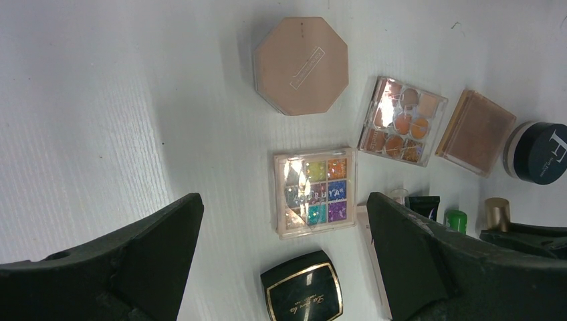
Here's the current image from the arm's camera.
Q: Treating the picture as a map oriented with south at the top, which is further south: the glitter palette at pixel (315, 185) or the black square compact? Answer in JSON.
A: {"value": "the glitter palette"}
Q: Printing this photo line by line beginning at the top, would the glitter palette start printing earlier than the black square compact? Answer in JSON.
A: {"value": "yes"}
